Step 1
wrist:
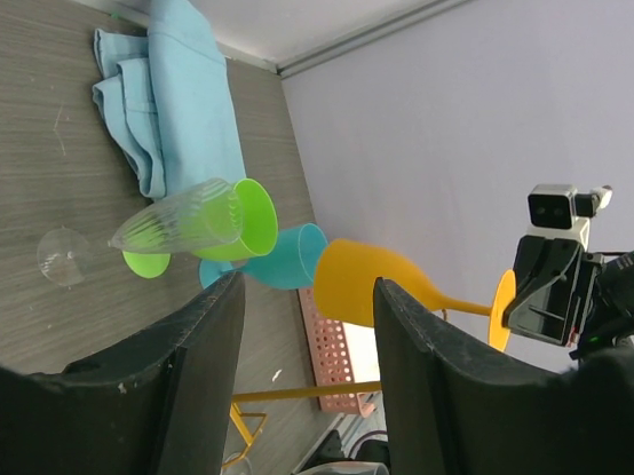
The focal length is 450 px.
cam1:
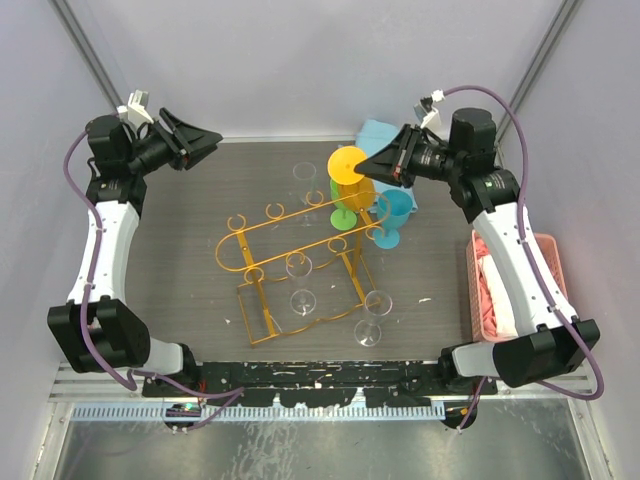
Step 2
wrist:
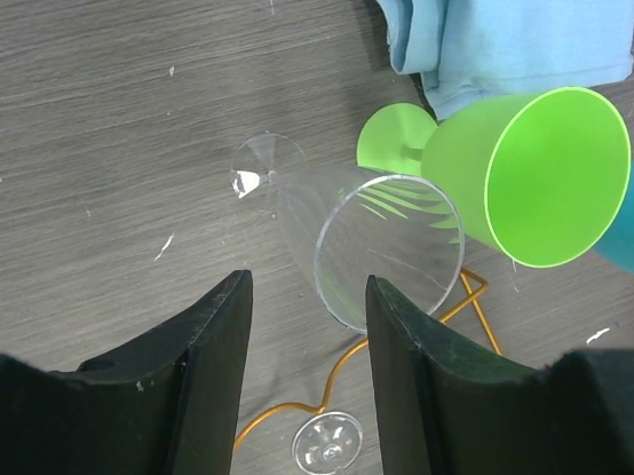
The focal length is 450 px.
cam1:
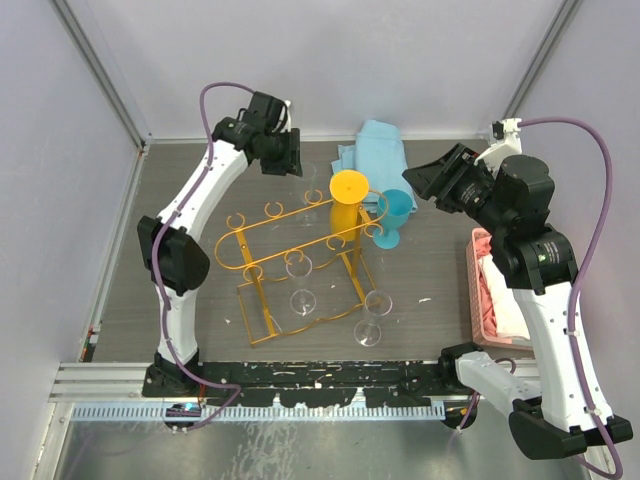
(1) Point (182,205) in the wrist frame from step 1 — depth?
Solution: approx. 35.5 centimetres
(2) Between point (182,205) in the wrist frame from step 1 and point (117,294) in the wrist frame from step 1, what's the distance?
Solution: approx. 20.5 centimetres
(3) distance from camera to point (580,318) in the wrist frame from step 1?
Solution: approx. 42.3 centimetres
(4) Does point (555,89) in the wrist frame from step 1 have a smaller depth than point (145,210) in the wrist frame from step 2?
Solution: nope
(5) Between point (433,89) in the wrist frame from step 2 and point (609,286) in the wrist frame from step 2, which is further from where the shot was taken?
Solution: point (609,286) in the wrist frame from step 2
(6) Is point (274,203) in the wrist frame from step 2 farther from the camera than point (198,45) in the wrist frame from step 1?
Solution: nope
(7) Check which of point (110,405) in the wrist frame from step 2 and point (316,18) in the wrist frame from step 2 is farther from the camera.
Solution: point (316,18) in the wrist frame from step 2
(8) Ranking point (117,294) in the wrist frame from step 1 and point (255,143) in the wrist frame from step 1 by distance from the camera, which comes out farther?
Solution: point (255,143) in the wrist frame from step 1
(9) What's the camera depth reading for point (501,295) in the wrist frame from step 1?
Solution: approx. 38.0 centimetres
